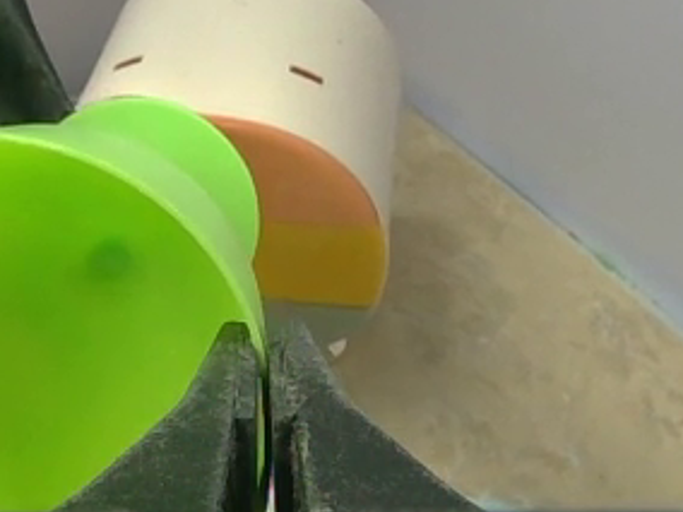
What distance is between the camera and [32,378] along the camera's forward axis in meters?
0.180

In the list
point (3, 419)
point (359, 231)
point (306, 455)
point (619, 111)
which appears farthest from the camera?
point (619, 111)

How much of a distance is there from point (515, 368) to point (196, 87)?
0.338m

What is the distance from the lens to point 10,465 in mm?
175

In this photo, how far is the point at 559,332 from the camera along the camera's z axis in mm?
757

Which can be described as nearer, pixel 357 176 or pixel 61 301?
pixel 61 301

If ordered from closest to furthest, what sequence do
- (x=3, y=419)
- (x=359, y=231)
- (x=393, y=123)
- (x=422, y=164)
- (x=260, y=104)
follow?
(x=3, y=419)
(x=260, y=104)
(x=359, y=231)
(x=393, y=123)
(x=422, y=164)

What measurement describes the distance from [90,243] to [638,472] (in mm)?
585

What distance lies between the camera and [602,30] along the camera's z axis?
702 millimetres

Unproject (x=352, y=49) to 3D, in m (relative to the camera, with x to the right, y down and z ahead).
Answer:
(0.006, -0.138, 0.628)

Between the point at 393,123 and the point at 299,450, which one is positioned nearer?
the point at 299,450

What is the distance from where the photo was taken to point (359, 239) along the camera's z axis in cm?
60.0

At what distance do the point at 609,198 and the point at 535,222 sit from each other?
7.3 cm

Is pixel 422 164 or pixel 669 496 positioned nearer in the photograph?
pixel 669 496

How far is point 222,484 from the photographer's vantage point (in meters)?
0.085

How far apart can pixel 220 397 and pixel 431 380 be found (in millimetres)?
629

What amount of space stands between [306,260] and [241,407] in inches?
20.17

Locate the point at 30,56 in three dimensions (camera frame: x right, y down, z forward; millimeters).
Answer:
(-95, -61, 279)

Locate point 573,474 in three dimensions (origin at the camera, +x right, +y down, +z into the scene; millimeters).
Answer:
(162, 153, 681)

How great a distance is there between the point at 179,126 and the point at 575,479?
49.2 centimetres

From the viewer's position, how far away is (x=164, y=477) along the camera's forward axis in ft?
0.282

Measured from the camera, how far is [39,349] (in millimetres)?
181

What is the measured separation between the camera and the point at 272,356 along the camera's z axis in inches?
5.06
